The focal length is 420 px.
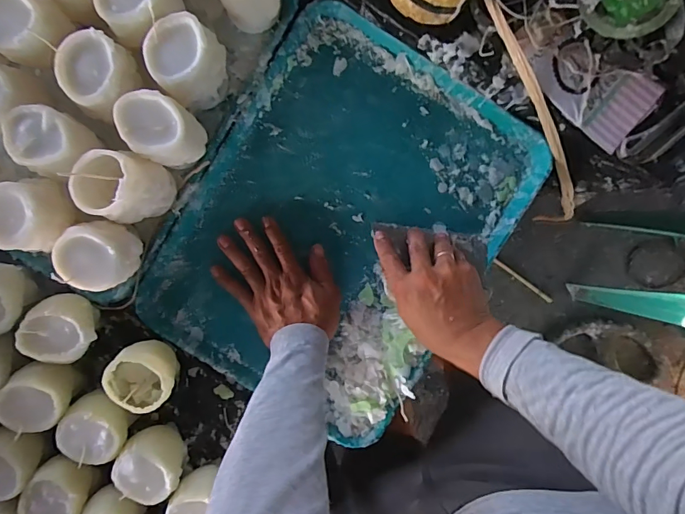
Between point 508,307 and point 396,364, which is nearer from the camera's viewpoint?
point 396,364

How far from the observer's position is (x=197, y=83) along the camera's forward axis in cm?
41.1

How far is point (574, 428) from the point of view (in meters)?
0.36

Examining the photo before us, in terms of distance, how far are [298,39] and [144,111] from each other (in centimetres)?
20.4

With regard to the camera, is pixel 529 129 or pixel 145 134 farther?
pixel 529 129

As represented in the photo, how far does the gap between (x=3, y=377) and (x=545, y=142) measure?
0.66 m

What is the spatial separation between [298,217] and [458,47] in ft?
0.84

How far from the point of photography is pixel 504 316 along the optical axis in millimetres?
1246

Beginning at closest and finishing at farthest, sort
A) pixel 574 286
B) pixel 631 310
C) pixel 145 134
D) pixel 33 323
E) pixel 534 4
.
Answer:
1. pixel 145 134
2. pixel 33 323
3. pixel 534 4
4. pixel 631 310
5. pixel 574 286

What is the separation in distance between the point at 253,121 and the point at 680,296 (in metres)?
1.02

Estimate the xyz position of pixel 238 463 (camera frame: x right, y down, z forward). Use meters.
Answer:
(-0.087, 0.172, 0.346)

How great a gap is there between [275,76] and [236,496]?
1.409ft

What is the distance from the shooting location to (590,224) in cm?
126.1

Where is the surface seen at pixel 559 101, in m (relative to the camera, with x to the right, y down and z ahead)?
(0.235, -0.169, 0.484)

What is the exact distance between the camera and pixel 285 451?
0.36m

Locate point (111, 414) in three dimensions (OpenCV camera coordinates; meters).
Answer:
(-0.259, 0.176, 0.453)

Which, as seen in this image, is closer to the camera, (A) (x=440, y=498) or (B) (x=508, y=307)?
(A) (x=440, y=498)

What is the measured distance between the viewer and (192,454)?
1.704 feet

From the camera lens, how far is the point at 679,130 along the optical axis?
19.41 inches

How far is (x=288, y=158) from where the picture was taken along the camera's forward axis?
0.51 metres

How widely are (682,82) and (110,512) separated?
2.578 feet

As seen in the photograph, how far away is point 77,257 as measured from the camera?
391 millimetres

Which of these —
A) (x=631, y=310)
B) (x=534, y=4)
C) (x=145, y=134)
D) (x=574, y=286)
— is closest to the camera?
(x=145, y=134)
